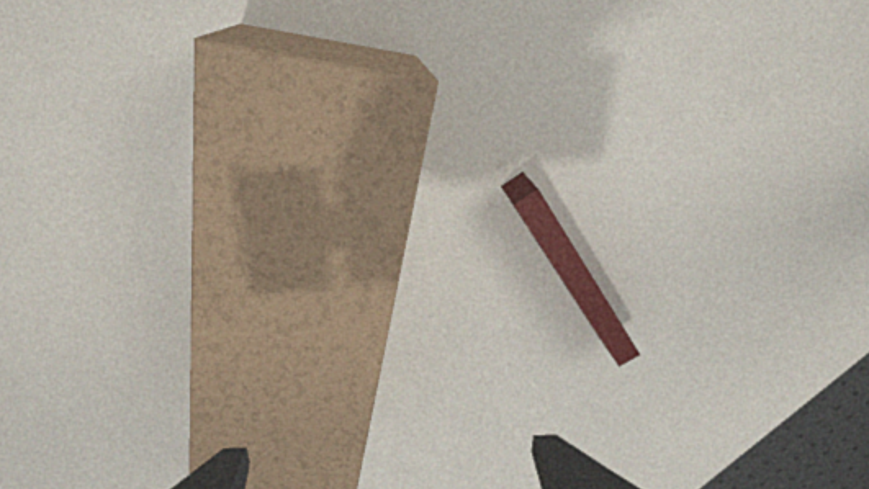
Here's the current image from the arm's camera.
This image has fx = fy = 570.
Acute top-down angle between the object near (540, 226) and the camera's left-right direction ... 56°
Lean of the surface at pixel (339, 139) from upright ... 90°
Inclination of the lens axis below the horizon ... 65°
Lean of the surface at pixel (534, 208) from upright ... 90°
